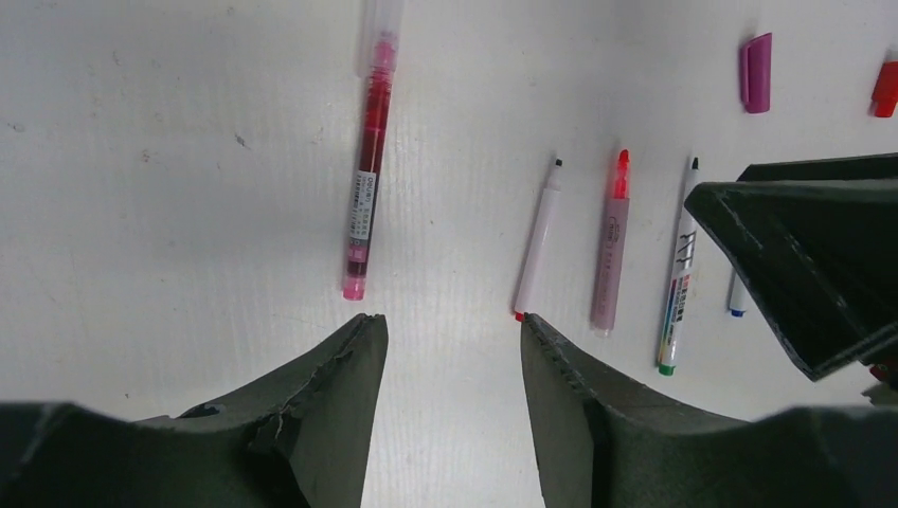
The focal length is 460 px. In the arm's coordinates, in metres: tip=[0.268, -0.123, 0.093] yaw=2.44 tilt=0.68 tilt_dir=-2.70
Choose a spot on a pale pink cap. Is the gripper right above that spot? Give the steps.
Pale pink cap: at (354, 283)
Where the gripper would land: (401, 255)
Offset right in the picture ≈ -0.023 m
Offset up in the picture ≈ -0.009 m
Picture right, in the arm's axes = (cos(yaw), sin(yaw)) = (cos(2.44), sin(2.44)) = (-0.764, 0.645)
Picture up, in the arm's axes = (-sin(yaw), cos(yaw)) = (-0.645, -0.764)
Move = offset right × picture right + offset up × picture up = -0.023 × (-0.764, 0.645) + (-0.009) × (-0.645, -0.764) = (0.023, -0.008) m
Goal = tip + move = (0.268, -0.123) + (0.023, -0.008) = (0.291, -0.131) m
Length of the move = √(0.023² + (-0.008)²) = 0.024 m
Lined up (within 0.02 m)? 0.024 ≥ 0.02, so no
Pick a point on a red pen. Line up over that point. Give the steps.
Red pen: at (365, 185)
Where the gripper would land: (401, 255)
Offset right in the picture ≈ -0.016 m
Offset up in the picture ≈ 0.034 m
Picture right, in the arm's axes = (cos(yaw), sin(yaw)) = (cos(2.44), sin(2.44)) = (-0.764, 0.645)
Picture up, in the arm's axes = (-sin(yaw), cos(yaw)) = (-0.645, -0.764)
Move = offset right × picture right + offset up × picture up = -0.016 × (-0.764, 0.645) + 0.034 × (-0.645, -0.764) = (-0.010, -0.036) m
Goal = tip + move = (0.268, -0.123) + (-0.010, -0.036) = (0.258, -0.159) m
Length of the move = √((-0.010)² + (-0.036)²) = 0.037 m
Lined up already (within 0.02 m)? 0.037 ≥ 0.02, so no
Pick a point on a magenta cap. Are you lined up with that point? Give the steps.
Magenta cap: at (756, 52)
Where the gripper would land: (401, 255)
Offset right in the picture ≈ 0.202 m
Offset up in the picture ≈ 0.100 m
Picture right, in the arm's axes = (cos(yaw), sin(yaw)) = (cos(2.44), sin(2.44)) = (-0.764, 0.645)
Picture up, in the arm's axes = (-sin(yaw), cos(yaw)) = (-0.645, -0.764)
Move = offset right × picture right + offset up × picture up = 0.202 × (-0.764, 0.645) + 0.100 × (-0.645, -0.764) = (-0.219, 0.054) m
Goal = tip + move = (0.268, -0.123) + (-0.219, 0.054) = (0.049, -0.069) m
Length of the move = √((-0.219)² + 0.054²) = 0.226 m
Lined up (within 0.02 m)? 0.226 ≥ 0.02, so no
